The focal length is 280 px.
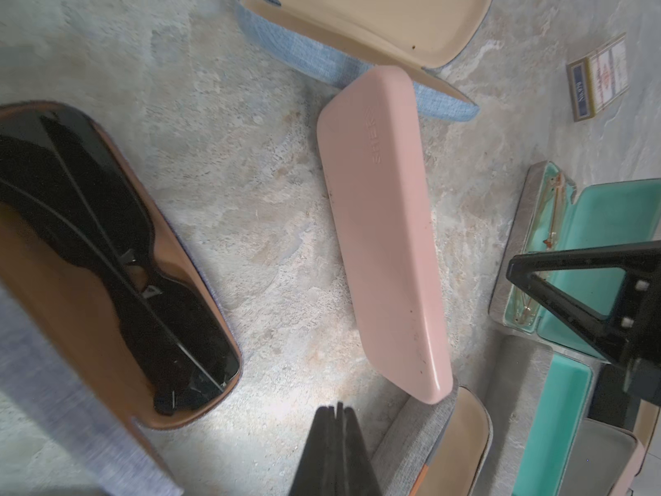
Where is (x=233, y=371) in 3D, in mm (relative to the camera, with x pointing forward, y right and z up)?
(163, -57, -68)

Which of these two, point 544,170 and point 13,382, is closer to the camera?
point 13,382

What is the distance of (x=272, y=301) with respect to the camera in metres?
0.18

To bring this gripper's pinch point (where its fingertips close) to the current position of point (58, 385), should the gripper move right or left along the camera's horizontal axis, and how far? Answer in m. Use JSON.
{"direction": "left", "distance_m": 0.085}

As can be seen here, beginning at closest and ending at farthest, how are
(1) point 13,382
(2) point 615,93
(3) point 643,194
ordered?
(1) point 13,382
(3) point 643,194
(2) point 615,93

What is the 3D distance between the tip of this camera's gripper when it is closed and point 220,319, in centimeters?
9.7

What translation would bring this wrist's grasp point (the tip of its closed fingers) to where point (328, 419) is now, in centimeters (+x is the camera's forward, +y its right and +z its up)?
(-1.0, -0.4, 0.5)

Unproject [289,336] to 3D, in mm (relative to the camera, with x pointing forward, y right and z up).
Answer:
(192, -28, -58)

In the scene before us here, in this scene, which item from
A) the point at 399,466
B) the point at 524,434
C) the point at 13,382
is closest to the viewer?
the point at 13,382

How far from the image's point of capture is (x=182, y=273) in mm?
153

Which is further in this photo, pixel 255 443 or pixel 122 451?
pixel 255 443

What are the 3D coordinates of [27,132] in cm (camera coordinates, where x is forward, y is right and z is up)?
(12.0, -12.5, 4.5)

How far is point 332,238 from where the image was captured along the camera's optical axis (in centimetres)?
19.9

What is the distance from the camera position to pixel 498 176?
261 mm

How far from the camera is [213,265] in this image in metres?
0.17

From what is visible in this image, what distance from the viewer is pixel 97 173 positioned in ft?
0.43

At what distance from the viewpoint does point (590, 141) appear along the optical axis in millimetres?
322

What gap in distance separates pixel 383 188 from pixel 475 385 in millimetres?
244

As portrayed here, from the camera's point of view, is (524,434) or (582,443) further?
(582,443)

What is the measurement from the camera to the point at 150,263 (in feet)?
0.48

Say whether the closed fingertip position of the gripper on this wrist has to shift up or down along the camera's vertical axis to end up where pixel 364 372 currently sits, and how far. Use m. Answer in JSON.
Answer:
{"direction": "down", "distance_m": 0.040}

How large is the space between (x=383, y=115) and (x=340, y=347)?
0.496 feet

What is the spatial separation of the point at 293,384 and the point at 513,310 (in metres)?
0.22

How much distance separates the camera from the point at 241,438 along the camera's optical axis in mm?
183

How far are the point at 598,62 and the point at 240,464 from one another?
1.571 ft

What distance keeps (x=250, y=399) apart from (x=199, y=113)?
0.551 feet

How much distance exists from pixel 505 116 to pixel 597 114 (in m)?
0.17
